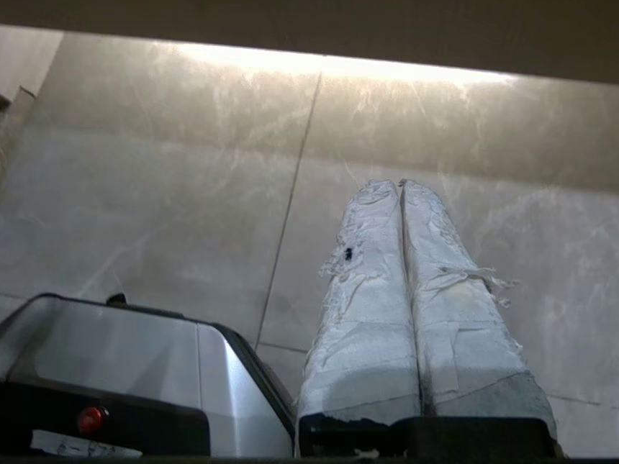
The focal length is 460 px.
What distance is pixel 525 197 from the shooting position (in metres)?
0.760

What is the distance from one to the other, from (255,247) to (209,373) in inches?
12.76

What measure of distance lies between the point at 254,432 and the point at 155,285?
40.3 cm

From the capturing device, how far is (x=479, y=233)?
75.5 cm

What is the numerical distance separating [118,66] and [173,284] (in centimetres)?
49.4

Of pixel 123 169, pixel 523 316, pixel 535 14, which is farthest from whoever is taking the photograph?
pixel 123 169

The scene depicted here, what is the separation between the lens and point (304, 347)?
0.753 metres

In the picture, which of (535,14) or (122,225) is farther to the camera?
(122,225)

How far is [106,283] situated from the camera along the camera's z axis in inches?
33.32

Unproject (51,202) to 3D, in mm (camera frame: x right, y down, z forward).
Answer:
(-481, -56, 920)

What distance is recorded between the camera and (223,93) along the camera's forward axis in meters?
0.931

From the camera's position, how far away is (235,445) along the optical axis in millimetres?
494

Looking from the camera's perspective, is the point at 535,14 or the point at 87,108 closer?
the point at 535,14

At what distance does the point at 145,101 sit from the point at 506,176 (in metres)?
0.710

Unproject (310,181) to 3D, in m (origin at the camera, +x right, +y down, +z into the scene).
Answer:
(0.004, -0.090, 0.838)

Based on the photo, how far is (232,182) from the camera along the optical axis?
866 millimetres

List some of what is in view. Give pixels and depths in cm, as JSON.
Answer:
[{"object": "floor tiles", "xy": [183, 201], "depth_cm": 87.1}]

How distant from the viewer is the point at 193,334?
53.0 centimetres
